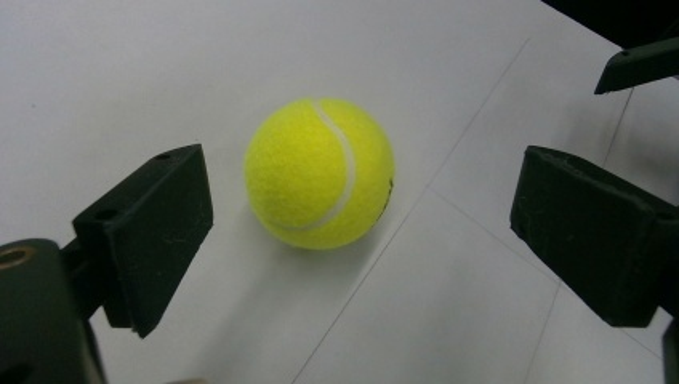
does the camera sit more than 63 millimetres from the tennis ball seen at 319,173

Yes.

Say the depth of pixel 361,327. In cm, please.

16.4 centimetres.

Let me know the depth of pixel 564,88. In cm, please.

27.4 centimetres.

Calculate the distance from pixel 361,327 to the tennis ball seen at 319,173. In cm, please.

8.3 centimetres.

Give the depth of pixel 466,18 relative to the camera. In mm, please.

287 millimetres.

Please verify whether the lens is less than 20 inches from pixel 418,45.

Yes.

